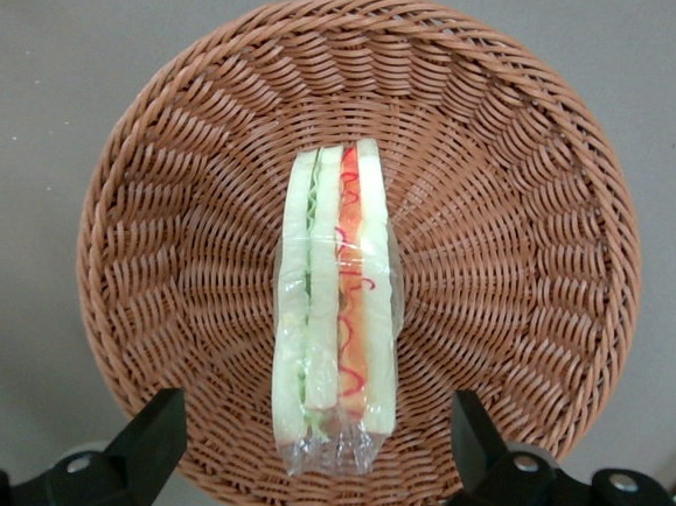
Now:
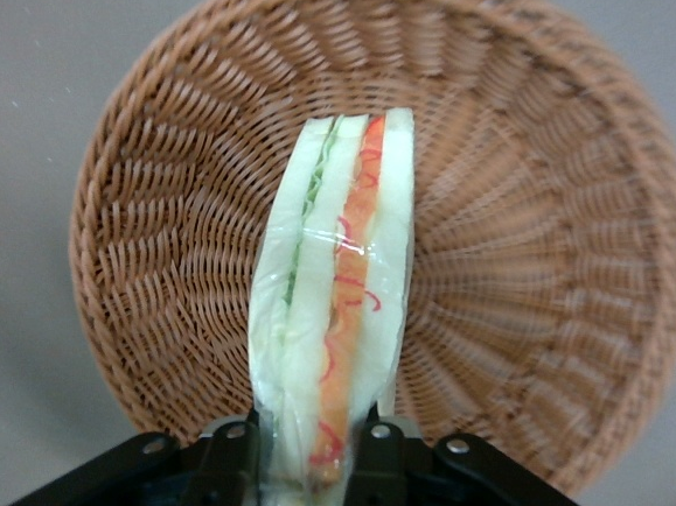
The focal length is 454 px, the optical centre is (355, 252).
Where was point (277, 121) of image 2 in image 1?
[265, 143]
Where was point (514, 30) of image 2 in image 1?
[469, 56]
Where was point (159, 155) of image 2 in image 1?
[158, 177]
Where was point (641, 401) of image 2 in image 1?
[604, 371]
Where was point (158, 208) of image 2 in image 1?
[157, 227]
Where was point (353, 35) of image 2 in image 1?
[331, 64]
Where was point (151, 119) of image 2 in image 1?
[152, 144]
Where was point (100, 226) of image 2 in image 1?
[106, 245]
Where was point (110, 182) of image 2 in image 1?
[115, 203]
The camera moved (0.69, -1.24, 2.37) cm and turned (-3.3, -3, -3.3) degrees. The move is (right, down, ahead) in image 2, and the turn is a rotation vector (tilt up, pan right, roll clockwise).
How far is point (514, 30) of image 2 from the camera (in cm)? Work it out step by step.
Same point in image 1: (469, 56)
Lens distortion: small
With the camera's turn undone = (469, 56) rotated by (3.3, 3, 3.3) degrees = (511, 29)
Shift in x = 511 - 514 = -3 px, too small to triangulate
Depth ~ 17.7 cm
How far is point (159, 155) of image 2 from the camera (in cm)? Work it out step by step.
Same point in image 1: (158, 177)
Lens distortion: small
With the camera's turn undone = (158, 177) rotated by (3.3, 3, 3.3) degrees = (189, 141)
Shift in x = 189 - 159 = 30 px
Pixels from centre = 189 - 355 = -166 px
Depth = (focal length * move right - pixels from centre * move ahead) / shift = (454 * 0.69 - (-166) * 2.37) / 30 = (313.26 - (-393.42)) / 30 = 706.68 / 30 = 23.6 cm
